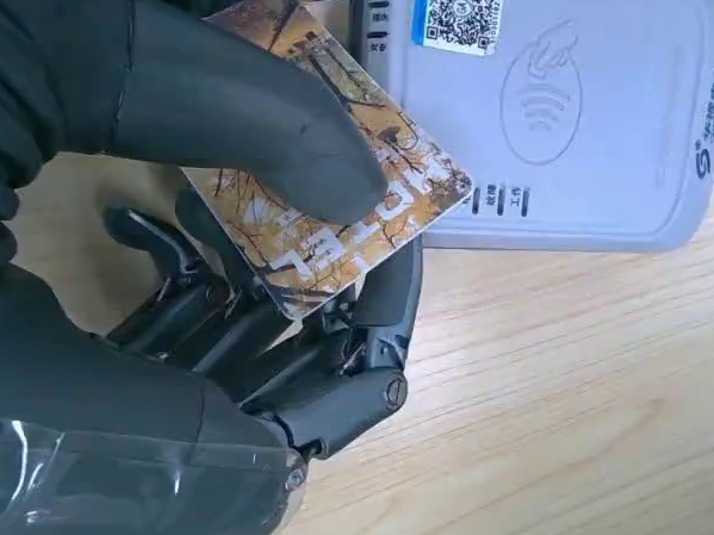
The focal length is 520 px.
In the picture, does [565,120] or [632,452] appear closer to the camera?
[565,120]

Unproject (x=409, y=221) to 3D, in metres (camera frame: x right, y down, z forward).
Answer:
(0.012, -0.011, 0.119)

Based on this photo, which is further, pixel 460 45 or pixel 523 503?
pixel 523 503

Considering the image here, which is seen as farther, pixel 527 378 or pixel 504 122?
pixel 527 378

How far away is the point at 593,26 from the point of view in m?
0.147

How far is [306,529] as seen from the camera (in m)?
0.186

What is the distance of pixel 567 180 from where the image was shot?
0.504ft

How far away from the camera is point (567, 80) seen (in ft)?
0.486

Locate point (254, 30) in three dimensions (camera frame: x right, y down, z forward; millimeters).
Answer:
(-25, -57, 126)

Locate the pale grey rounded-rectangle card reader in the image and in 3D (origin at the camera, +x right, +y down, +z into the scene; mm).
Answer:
(577, 119), at (65, -44, 151)

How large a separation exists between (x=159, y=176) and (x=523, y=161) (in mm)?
109

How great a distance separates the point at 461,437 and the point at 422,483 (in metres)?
0.023

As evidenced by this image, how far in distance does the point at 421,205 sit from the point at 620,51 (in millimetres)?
85

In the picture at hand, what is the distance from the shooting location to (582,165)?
0.154 metres

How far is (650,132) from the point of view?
6.19 inches

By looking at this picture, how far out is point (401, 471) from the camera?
0.190 meters

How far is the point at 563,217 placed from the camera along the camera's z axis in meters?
0.156

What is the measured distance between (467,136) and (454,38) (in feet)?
0.085
